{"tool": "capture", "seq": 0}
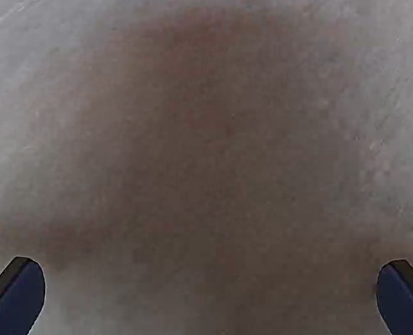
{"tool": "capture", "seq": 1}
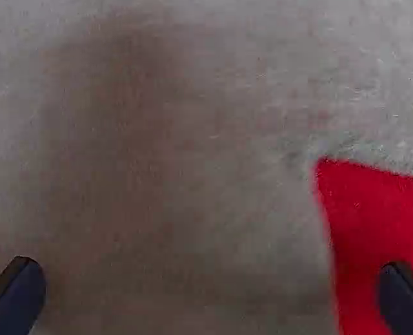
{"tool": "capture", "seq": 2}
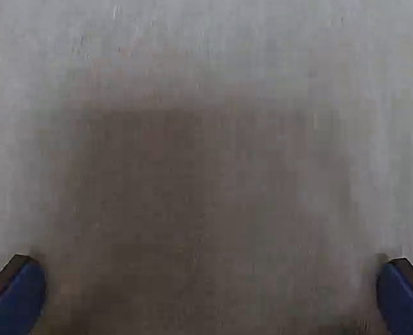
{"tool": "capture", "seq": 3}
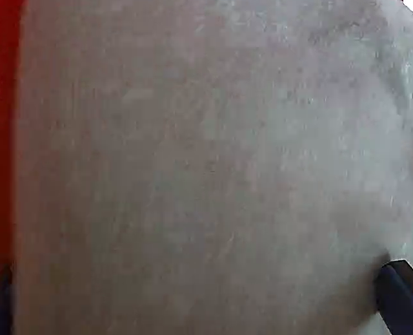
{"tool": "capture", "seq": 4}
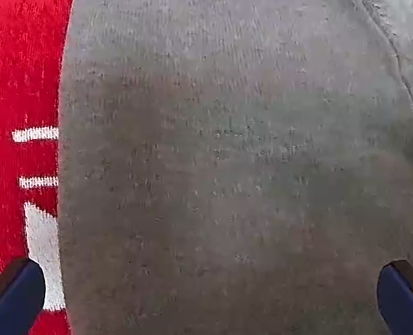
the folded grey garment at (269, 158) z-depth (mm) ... 151
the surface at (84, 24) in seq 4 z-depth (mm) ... 166
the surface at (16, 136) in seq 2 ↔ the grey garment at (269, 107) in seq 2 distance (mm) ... 84
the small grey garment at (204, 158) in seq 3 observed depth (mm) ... 113
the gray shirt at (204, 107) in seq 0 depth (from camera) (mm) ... 140
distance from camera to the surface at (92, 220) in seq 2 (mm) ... 111
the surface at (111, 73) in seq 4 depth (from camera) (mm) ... 155
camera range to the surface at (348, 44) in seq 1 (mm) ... 137
